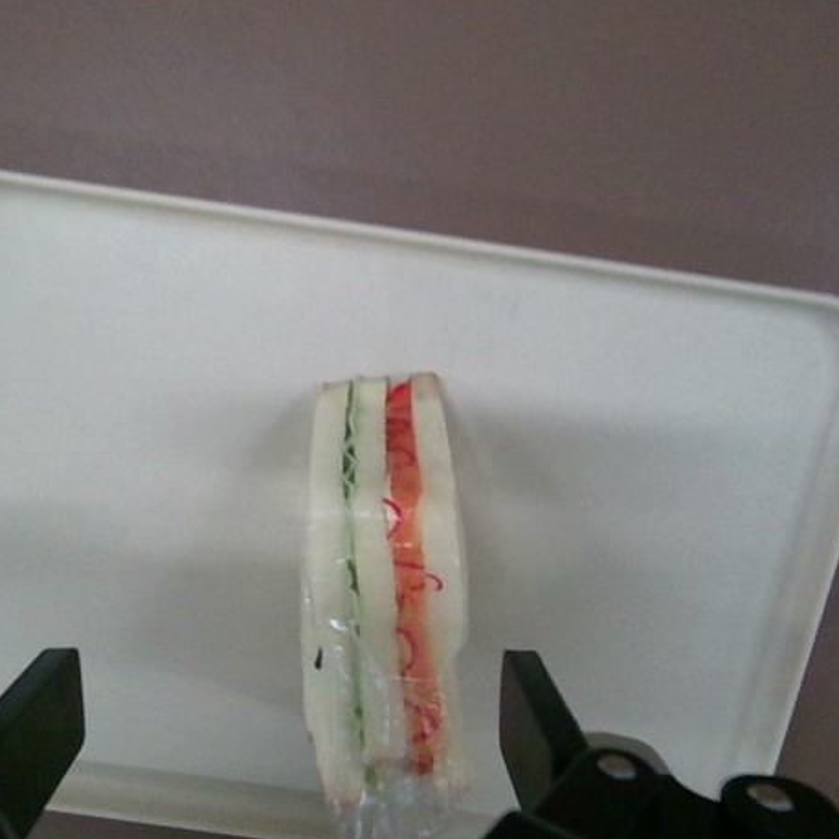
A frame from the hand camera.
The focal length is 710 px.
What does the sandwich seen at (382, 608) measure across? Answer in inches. 2.0 in.
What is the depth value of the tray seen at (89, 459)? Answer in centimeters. 28.7 cm.
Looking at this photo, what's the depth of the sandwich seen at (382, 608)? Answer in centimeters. 21.6 cm.
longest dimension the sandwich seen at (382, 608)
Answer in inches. 5.7 in.
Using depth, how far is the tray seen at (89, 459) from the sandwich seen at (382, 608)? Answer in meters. 0.142 m.
